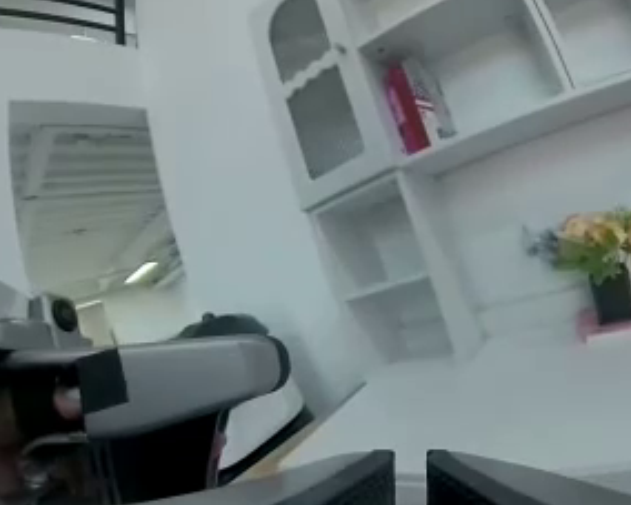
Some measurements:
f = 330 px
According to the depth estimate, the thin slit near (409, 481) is 15.4 inches from the camera.
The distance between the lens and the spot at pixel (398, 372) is 33.8 inches.
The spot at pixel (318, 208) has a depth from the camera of 35.0 inches.
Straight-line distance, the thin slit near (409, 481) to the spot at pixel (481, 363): 15.9 inches.
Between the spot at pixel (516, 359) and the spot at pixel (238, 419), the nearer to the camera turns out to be the spot at pixel (516, 359).
